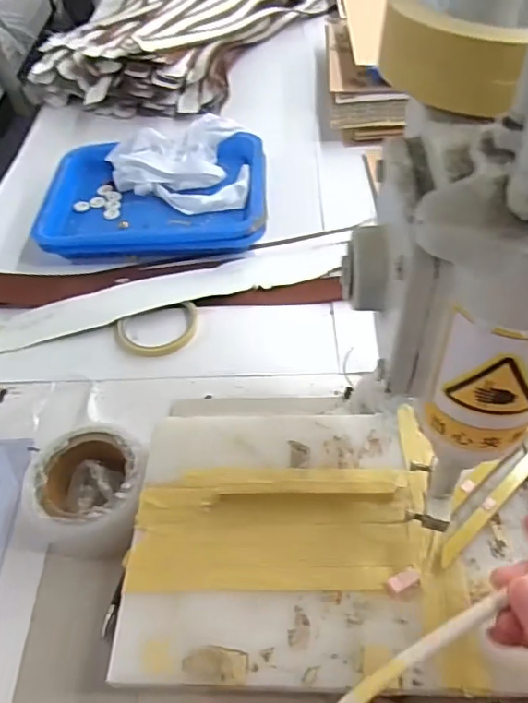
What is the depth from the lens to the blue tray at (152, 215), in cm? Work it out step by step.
Opposite edges: (37, 215), (266, 196)
True size across the view ≈ 30.7 cm
Apparent size = √((266 − 37)² + (215 − 196)²) = 230 px
Focal length ≈ 560 px
Depth = focal length × true size ÷ apparent size = 560 × 30.7 ÷ 230 = 74.7 cm
